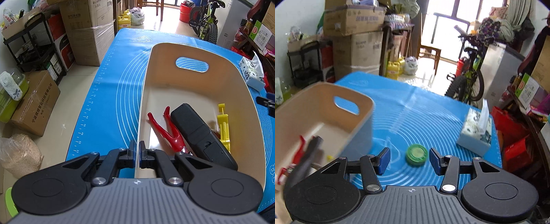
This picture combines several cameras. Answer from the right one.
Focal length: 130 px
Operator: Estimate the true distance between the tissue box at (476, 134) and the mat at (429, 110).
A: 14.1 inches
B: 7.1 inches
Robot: B
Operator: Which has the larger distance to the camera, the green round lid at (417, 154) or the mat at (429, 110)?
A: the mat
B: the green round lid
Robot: A
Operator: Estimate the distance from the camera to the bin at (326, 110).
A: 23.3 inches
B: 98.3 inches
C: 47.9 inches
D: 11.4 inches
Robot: D
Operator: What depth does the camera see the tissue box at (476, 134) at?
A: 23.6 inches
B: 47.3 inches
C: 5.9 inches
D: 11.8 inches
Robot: D
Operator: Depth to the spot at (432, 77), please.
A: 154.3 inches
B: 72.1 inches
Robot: B
